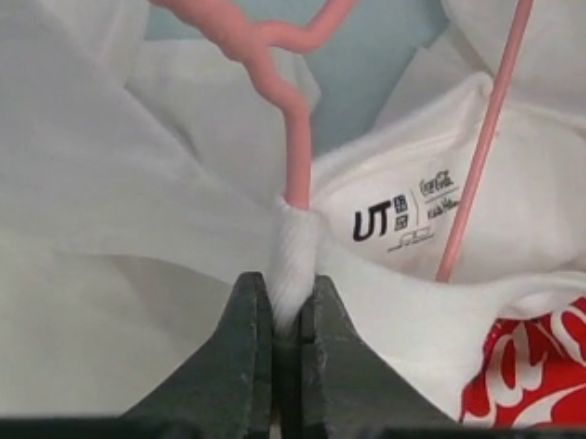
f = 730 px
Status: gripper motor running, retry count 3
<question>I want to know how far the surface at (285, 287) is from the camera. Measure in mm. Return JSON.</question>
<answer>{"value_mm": 125}</answer>
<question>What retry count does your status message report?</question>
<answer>The status message reports a retry count of 3.</answer>
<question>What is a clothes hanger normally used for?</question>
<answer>Hanging up clothes</answer>
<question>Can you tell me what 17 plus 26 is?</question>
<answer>17 plus 26 is 43.</answer>
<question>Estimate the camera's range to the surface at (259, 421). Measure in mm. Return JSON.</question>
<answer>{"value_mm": 79}</answer>
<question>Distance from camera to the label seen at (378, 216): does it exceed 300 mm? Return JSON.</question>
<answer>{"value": false}</answer>
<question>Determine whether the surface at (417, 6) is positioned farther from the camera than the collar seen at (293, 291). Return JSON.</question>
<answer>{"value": true}</answer>
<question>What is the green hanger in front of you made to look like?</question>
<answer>The hanger is pink, not green.</answer>
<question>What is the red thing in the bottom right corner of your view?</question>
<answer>It is a red printed design with white lettering on the white shirt.</answer>
